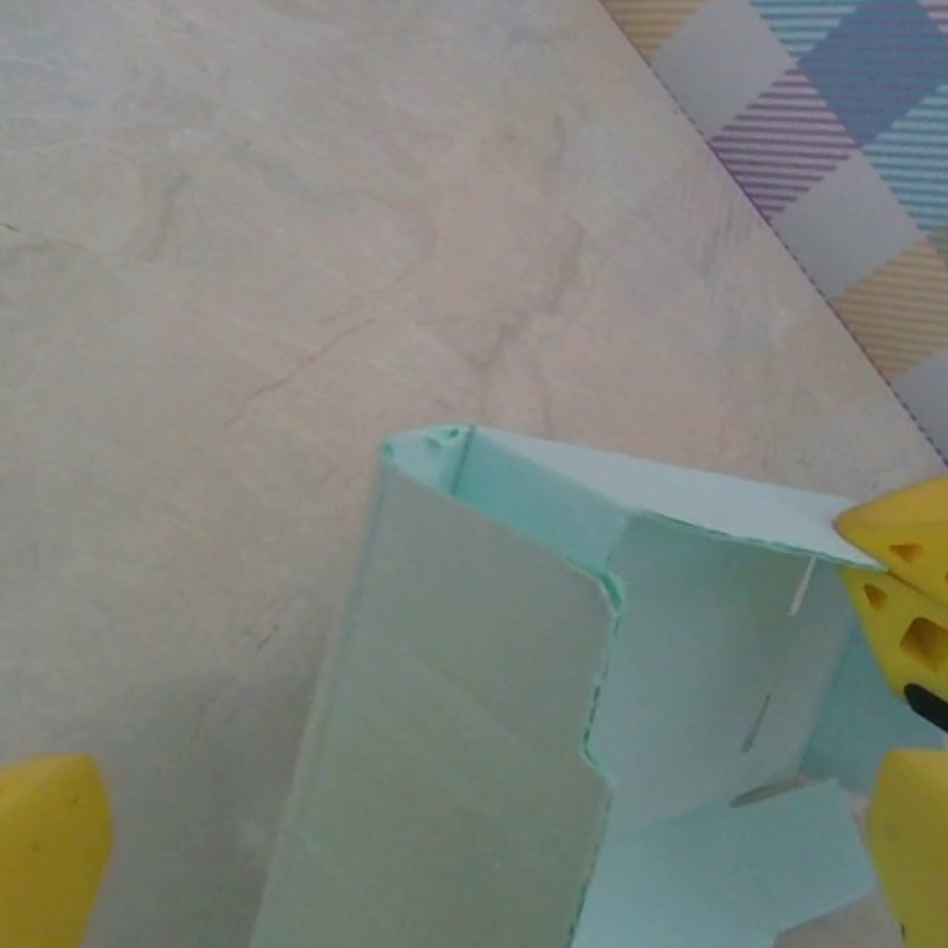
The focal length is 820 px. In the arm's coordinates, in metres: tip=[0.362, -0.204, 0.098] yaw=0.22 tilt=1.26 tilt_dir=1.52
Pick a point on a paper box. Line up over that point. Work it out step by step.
Paper box: pixel (591, 646)
Going straight down, the gripper lands at: (406, 833)
Offset right in the picture: about 0.002 m
Offset up in the picture: about 0.013 m
Picture right, in the arm's axes = (cos(yaw), sin(yaw)) = (cos(0.22), sin(0.22)) = (0.976, 0.218)
Picture up, in the arm's axes = (-sin(yaw), cos(yaw)) = (-0.218, 0.976)
Move = offset right * picture right + offset up * picture up = 0.002 * (0.976, 0.218) + 0.013 * (-0.218, 0.976) = (-0.001, 0.013) m
Goal = tip + move = (0.362, -0.204) + (-0.001, 0.013) = (0.361, -0.191) m
Length of the move = sqrt((-0.001)^2 + 0.013^2) = 0.013 m
Lined up before the move (within 0.02 m)? 0.013 < 0.02, so yes
